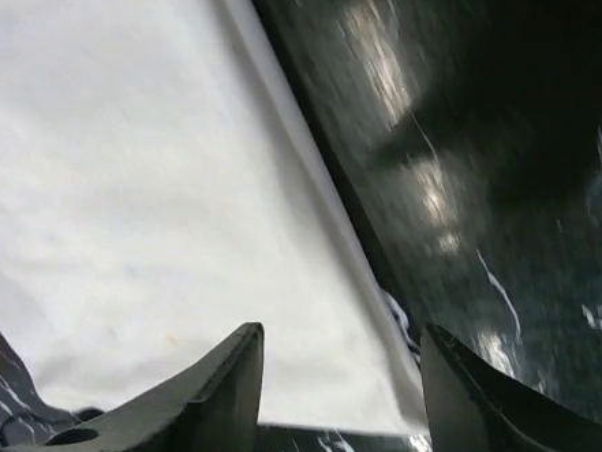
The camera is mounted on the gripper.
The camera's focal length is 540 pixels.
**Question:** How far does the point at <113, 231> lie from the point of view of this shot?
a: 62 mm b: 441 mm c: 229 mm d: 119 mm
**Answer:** c

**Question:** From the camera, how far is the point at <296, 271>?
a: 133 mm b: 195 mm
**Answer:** b

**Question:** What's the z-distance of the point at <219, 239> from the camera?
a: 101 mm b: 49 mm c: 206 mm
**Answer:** c

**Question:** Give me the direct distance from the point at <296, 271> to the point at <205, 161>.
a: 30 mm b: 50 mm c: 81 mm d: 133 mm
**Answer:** b

